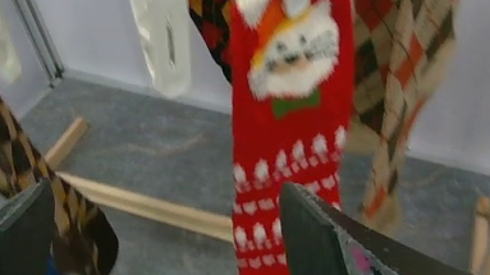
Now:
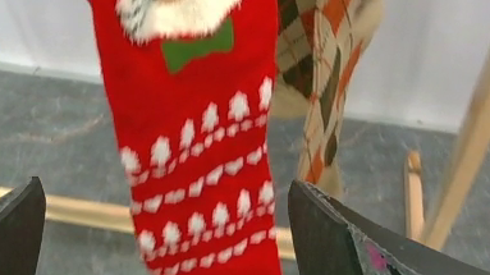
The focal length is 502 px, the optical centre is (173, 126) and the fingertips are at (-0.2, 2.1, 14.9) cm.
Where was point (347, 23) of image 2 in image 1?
[413, 81]
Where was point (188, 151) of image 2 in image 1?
[281, 173]
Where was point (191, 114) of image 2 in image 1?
[285, 147]
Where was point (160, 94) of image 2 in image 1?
[267, 132]
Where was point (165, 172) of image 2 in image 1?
[263, 185]
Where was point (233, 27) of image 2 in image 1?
[320, 92]
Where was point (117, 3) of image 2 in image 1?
[247, 74]
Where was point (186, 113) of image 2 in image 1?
[282, 146]
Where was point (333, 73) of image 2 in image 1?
[400, 120]
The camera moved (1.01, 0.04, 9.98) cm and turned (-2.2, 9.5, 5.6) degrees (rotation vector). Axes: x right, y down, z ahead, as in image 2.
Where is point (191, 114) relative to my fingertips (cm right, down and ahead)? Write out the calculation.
In image 1: (285, 147)
Lens distortion: small, but the shift is too small to rely on once the turn is undone
Estimated depth ~ 20.2 cm
Right of the camera = (x - centre x) * depth / focal length = (191 - 173) * 20.2 / 502 = 0.7 cm
Down from the camera = (y - centre y) * depth / focal length = (114 - 126) * 20.2 / 502 = -0.5 cm
From the fingertips = (right, down, depth) - fingertips = (0.7, -0.5, 20.2) - (-0.2, 2.1, 14.9) = (0.9, -2.6, 5.3) cm
Between the fingers? no
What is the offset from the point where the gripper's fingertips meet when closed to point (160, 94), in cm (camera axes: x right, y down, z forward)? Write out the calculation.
In image 1: (267, 132)
Lens distortion: small
Corrected for the turn = (267, 132) rotated by (2.2, -9.5, -5.6) degrees = (182, 108)
Parallax in x = 182 - 160 = 22 px
Pixels from centre = 182 - 173 = 9 px
Depth = (focal length * move right - pixels from centre * move ahead) / parallax = (502 * 1.01 - 9 * 9.98) / 22 = (507.02 - 89.82) / 22 = 417.2 / 22 = 19.0 cm
Right of the camera = (x - centre x) * depth / focal length = (160 - 173) * 19.0 / 502 = -0.5 cm
Down from the camera = (y - centre y) * depth / focal length = (94 - 126) * 19.0 / 502 = -1.2 cm
From the fingertips = (right, down, depth) - fingertips = (-0.5, -1.2, 19.0) - (-0.2, 2.1, 14.9) = (-0.3, -3.3, 4.1) cm
Between the fingers? no
